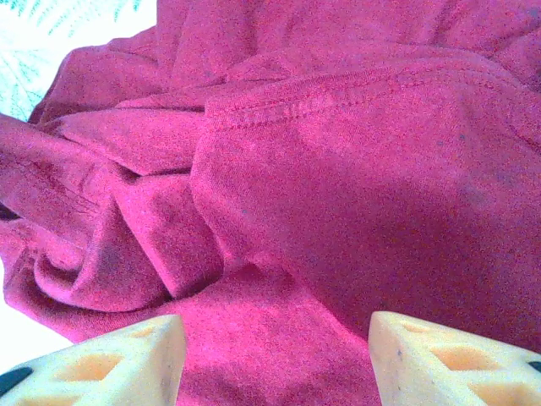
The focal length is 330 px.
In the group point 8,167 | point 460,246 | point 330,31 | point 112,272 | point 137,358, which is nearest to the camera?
point 137,358

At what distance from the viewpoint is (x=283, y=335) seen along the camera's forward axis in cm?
15.8

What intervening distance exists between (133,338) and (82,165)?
4.82 inches

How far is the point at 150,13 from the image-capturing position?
0.26m

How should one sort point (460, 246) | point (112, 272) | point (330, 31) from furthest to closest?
1. point (330, 31)
2. point (112, 272)
3. point (460, 246)

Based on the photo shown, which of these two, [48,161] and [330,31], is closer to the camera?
[48,161]

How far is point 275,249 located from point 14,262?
0.16 meters

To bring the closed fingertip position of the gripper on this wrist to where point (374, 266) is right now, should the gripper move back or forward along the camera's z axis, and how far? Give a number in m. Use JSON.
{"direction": "forward", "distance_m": 0.044}

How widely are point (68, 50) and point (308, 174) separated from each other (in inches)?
10.06

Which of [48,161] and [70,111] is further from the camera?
[70,111]

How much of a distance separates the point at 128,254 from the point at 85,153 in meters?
0.06

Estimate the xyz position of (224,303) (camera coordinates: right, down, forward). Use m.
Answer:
(-0.023, 0.047, 0.156)

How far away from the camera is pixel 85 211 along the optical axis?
0.17m

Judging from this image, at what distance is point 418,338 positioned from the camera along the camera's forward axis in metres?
0.07

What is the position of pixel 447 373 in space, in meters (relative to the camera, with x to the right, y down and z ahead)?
(0.032, 0.031, 0.060)

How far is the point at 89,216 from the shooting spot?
172mm

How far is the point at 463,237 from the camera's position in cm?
12.5

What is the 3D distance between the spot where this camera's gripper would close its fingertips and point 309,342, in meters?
0.07

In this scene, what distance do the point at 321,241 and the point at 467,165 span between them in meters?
0.06

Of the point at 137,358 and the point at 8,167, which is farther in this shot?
the point at 8,167

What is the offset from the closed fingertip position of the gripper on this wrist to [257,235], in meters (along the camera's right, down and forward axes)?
(-0.008, -0.021, 0.053)

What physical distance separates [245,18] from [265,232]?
0.15 m

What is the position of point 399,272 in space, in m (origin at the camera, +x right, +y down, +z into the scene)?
(0.052, 0.029, 0.134)

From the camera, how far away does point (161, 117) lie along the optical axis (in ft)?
0.52

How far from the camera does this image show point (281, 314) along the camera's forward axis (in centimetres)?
15.9

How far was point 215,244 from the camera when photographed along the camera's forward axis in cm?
16.3

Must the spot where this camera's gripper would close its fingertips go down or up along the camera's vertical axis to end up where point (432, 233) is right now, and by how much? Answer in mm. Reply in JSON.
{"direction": "up", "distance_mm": 24}
